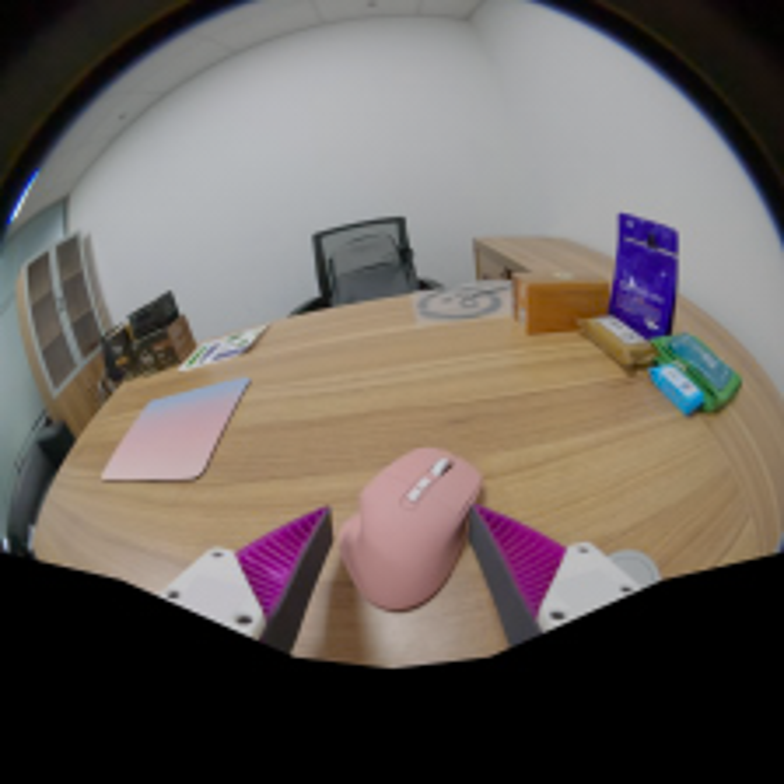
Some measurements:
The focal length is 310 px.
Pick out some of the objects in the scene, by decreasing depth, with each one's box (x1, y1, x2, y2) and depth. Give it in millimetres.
black mesh office chair: [290, 217, 441, 315], 1141 mm
wooden cabinet: [472, 238, 612, 280], 974 mm
white printed paper: [178, 326, 266, 371], 593 mm
orange cardboard box: [514, 273, 609, 336], 376 mm
pink blue mouse pad: [102, 378, 248, 480], 346 mm
brown snack packet: [578, 315, 654, 368], 312 mm
pink computer mouse: [340, 448, 480, 609], 162 mm

